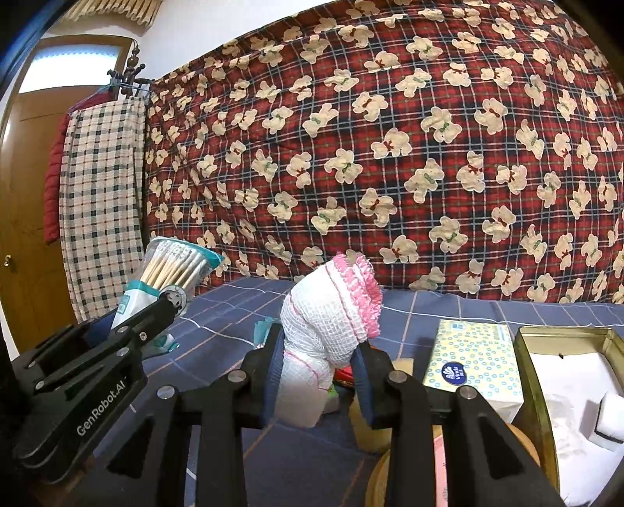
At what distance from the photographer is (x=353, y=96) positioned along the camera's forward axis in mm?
386

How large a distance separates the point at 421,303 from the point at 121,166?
1067mm

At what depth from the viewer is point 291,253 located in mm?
556

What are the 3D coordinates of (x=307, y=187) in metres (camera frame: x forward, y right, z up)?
(0.471, -0.016, 0.167)

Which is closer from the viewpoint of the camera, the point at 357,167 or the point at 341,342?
the point at 341,342

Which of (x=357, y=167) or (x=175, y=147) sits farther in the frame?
(x=175, y=147)

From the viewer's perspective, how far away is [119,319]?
0.114 m

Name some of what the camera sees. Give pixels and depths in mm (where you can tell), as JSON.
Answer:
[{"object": "open gold tin", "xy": [530, 374]}, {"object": "yellow-dotted tissue pack", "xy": [471, 362], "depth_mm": 166}, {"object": "teddy-print plaid blanket", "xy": [390, 156], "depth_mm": 386}]

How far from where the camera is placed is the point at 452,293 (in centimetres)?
43.3

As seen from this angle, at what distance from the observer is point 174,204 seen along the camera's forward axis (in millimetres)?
711

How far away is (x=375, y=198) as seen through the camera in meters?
0.426

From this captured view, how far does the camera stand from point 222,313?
16.48 inches

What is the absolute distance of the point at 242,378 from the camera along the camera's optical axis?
0.073 metres

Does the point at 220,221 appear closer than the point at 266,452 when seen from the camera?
No

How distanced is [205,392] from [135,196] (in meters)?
0.969

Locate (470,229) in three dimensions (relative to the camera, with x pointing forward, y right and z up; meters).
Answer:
(0.372, 0.287, 0.073)

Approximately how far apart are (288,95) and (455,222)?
1.483ft

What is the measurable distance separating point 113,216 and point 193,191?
373mm
